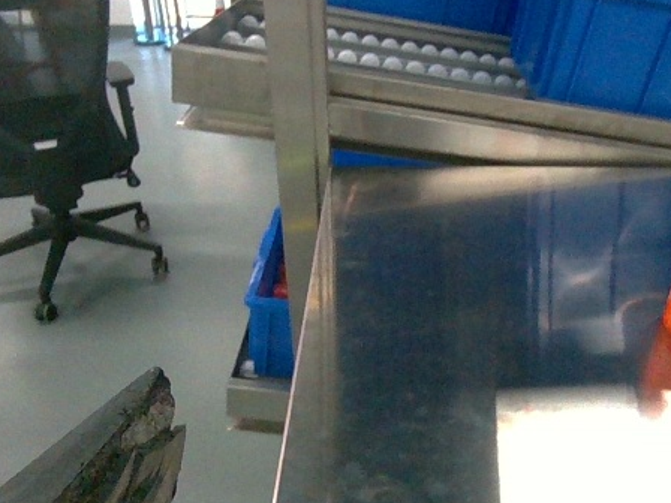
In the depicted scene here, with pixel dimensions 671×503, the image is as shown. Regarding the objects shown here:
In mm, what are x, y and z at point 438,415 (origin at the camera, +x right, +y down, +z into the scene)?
(64, 102, 370)

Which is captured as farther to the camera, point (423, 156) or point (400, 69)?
point (400, 69)

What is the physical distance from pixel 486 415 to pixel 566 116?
512mm

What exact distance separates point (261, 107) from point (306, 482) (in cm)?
53.4

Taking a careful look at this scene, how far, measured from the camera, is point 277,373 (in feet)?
3.670

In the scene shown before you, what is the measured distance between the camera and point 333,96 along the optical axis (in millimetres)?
761

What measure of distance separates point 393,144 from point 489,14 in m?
0.623

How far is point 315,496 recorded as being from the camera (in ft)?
1.047

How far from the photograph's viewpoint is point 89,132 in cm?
183.1

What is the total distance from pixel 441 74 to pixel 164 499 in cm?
94.8

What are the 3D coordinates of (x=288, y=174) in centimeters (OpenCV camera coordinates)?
(-5.7, -9.6, 75.3)

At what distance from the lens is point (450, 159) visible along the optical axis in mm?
767

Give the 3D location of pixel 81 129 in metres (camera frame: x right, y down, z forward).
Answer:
(-0.724, -0.351, 1.786)

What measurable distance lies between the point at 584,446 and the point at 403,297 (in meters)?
0.188

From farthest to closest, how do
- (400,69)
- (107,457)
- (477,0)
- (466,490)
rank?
(477,0) → (400,69) → (466,490) → (107,457)

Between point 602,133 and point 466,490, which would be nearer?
point 466,490

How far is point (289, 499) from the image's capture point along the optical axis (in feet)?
1.042

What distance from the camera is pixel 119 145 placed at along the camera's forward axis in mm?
1931

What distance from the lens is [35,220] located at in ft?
7.602

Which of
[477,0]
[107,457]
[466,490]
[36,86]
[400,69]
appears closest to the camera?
[107,457]

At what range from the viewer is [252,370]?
113.8 cm

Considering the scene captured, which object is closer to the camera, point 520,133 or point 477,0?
point 520,133

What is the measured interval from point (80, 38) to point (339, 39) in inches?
37.09
